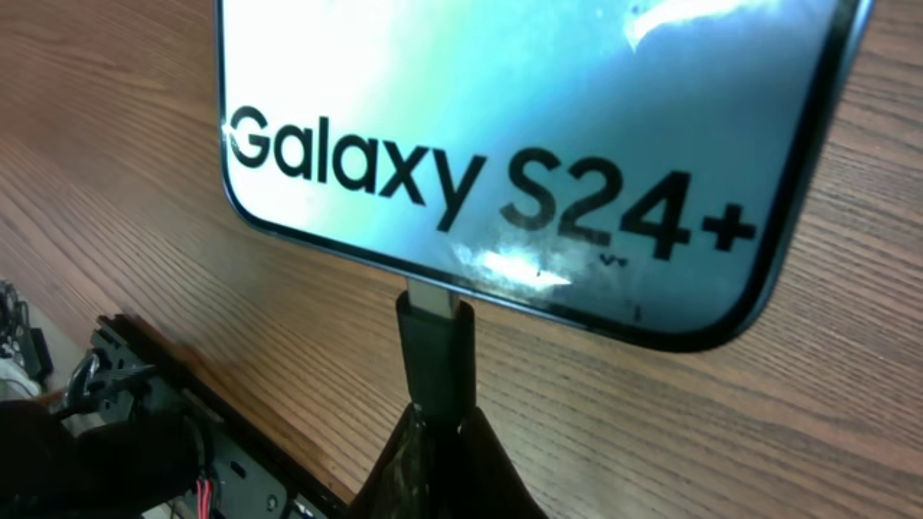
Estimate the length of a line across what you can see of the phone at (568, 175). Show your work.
Real size ≈ 7.2 cm
Opposite edges: (224, 175), (809, 175)
Size in the image = 809 - 224 = 585 px
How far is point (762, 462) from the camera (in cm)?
22.4
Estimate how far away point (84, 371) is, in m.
0.394
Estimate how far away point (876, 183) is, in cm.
21.0
